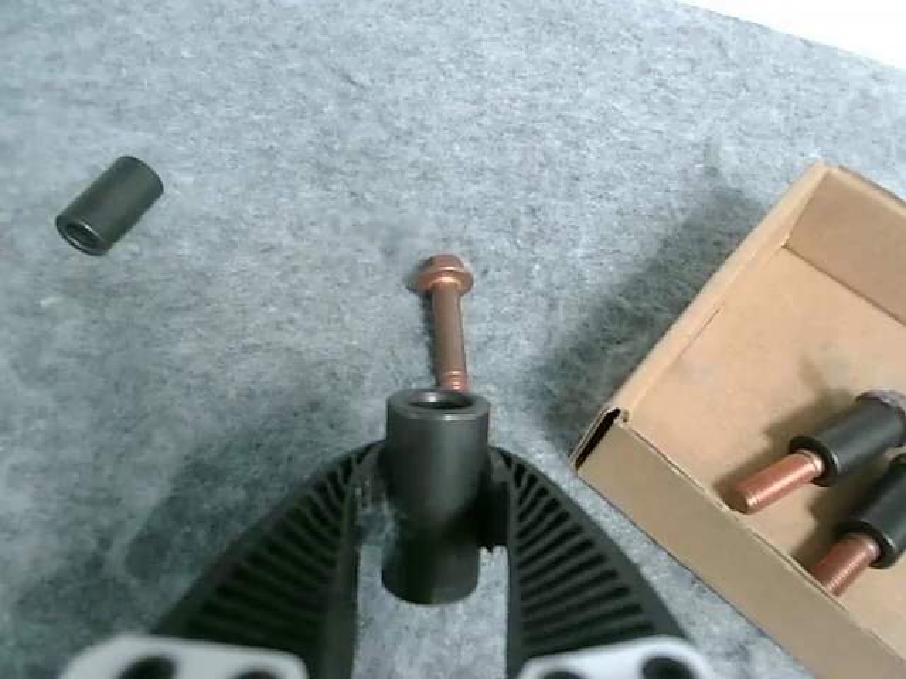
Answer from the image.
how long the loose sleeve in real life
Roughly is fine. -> In the real world, the longest dimension of the loose sleeve is about 0.04 meters.
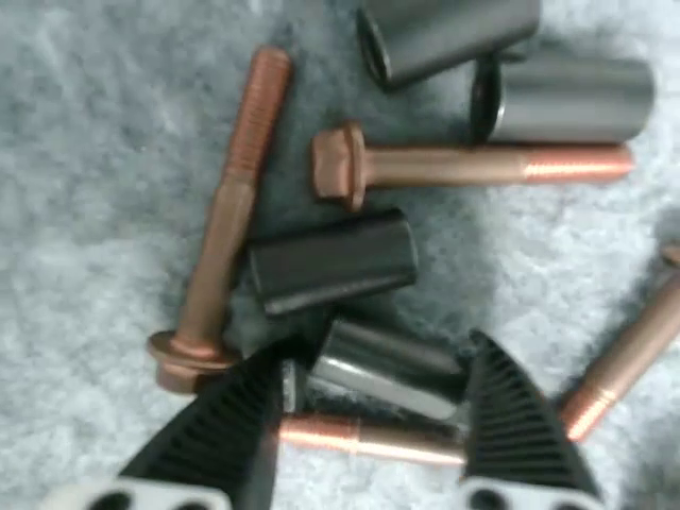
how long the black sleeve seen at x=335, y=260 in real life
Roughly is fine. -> In the real world, the longest dimension of the black sleeve seen at x=335, y=260 is about 0.03 meters.
